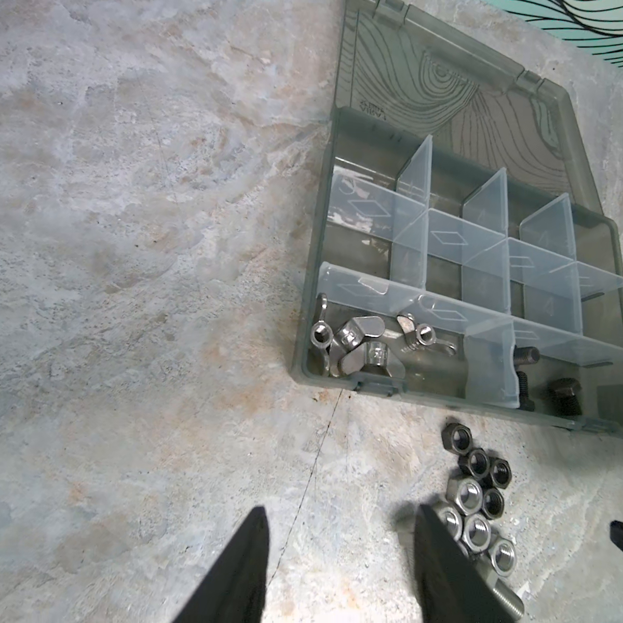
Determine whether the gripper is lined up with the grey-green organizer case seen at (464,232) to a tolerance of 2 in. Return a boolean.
False
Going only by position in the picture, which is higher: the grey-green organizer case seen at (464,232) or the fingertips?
The grey-green organizer case seen at (464,232) is higher in the picture.
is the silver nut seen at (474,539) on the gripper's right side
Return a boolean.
True
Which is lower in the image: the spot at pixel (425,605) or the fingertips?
The spot at pixel (425,605) is lower in the image.
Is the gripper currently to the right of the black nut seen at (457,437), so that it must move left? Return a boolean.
False
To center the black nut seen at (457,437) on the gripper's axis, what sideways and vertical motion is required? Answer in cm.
You'd move 9.7 cm right and 11.9 cm down.
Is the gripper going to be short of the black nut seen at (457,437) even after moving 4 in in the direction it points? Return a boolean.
True
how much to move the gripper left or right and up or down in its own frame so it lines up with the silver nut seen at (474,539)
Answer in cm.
Go 10.2 cm right and 16.8 cm down.
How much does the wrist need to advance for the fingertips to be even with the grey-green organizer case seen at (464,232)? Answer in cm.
Approx. 21.5 cm.
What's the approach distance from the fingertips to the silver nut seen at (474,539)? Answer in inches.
It's 4.1 in.
